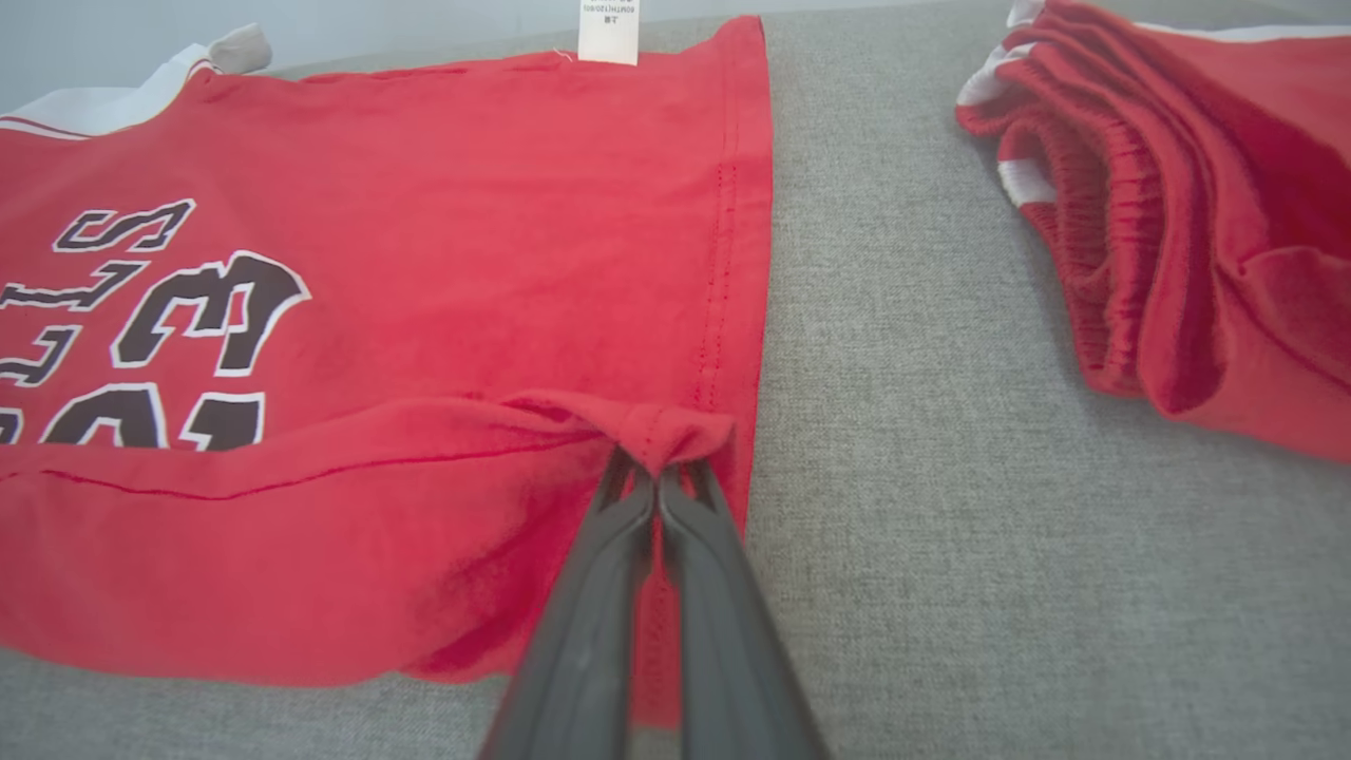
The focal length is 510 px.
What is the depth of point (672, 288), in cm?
16.4
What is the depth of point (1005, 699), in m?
0.108
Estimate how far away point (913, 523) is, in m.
0.124
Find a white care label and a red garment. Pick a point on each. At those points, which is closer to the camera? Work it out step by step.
White care label: pixel (607, 33), depth ≈ 22.3 cm
Red garment: pixel (1169, 130), depth ≈ 11.1 cm
Depths: 11.1 < 22.3
Answer: red garment
